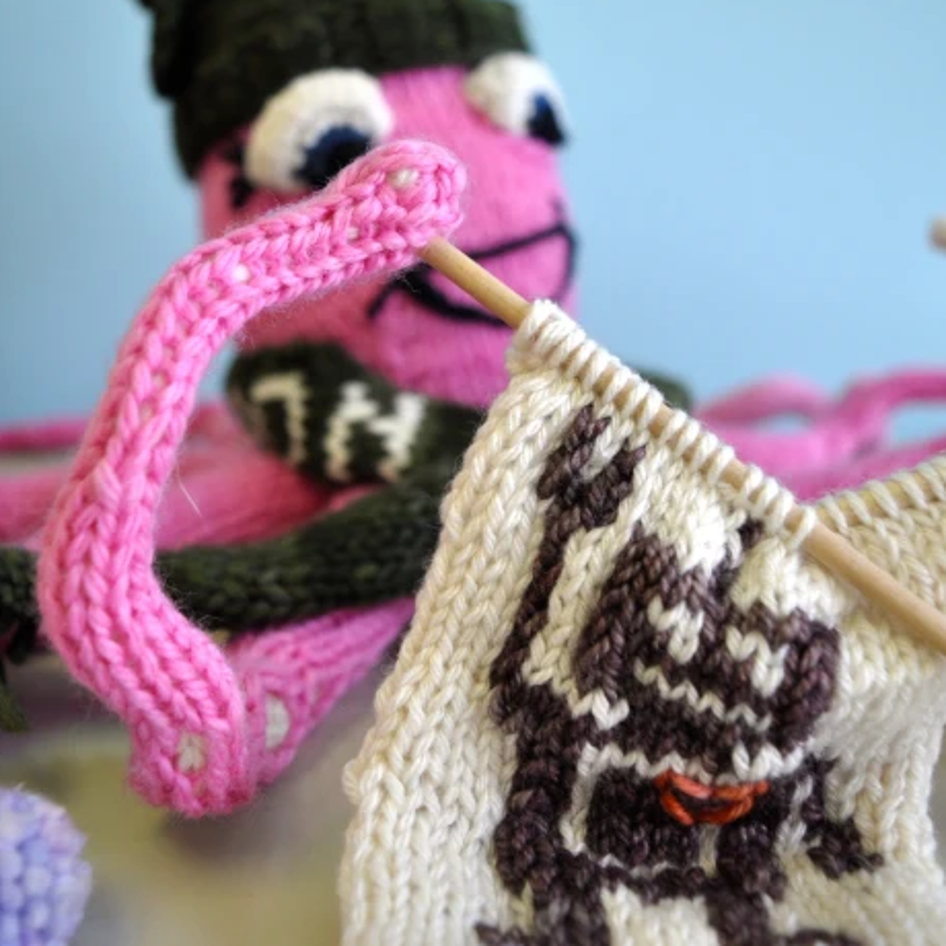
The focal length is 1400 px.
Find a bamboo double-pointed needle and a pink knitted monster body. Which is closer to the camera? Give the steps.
Bamboo double-pointed needle: pixel (823, 543), depth ≈ 25.7 cm
Pink knitted monster body: pixel (418, 297), depth ≈ 35.9 cm
Compare the depths: 25.7 < 35.9
Answer: bamboo double-pointed needle
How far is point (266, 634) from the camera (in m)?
0.31
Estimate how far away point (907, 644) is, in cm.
25.9
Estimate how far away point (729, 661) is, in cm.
25.5
